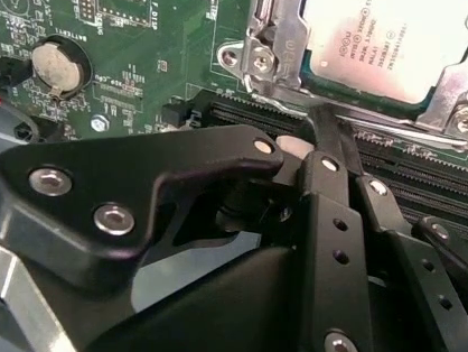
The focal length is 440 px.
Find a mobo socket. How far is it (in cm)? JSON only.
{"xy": [275, 48], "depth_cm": 14.4}
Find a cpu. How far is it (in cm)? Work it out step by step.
Pixel: (392, 26)
Edge pixels: (323, 0), (466, 44)
Apparent size = √((466 - 323)² + (44 - 0)²) = 150 px
Actual size ≈ 4.4 cm
Depth = focal length × actual size / apparent size = 440 × 4.4 / 150 = 12.9 cm
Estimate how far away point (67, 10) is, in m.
0.161
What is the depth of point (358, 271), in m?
0.081
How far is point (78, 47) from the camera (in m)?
0.169
